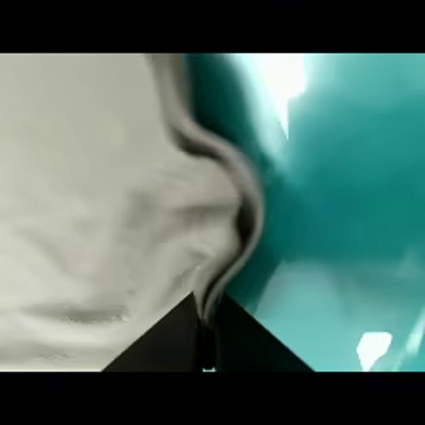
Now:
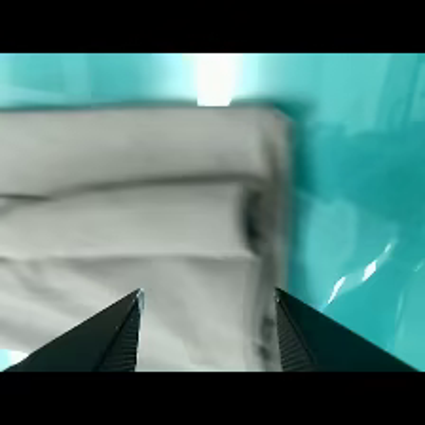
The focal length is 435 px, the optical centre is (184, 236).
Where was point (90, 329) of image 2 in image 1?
on the gripper
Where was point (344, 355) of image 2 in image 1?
on the gripper
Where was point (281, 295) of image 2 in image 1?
on the gripper
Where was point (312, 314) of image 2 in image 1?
on the gripper
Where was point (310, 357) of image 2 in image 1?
on the gripper
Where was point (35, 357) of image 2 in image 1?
on the gripper
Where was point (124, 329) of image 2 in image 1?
on the gripper
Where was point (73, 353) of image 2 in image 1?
on the gripper
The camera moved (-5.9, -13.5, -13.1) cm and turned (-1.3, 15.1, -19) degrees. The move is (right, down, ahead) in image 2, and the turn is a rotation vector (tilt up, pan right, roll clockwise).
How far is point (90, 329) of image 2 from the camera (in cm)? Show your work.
Same point in image 1: it moves with the camera, so can't triangulate
Depth by eye ≈ 12.9 cm
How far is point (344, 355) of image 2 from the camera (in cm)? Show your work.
Same point in image 1: it moves with the camera, so can't triangulate
Depth by eye ≈ 10.9 cm
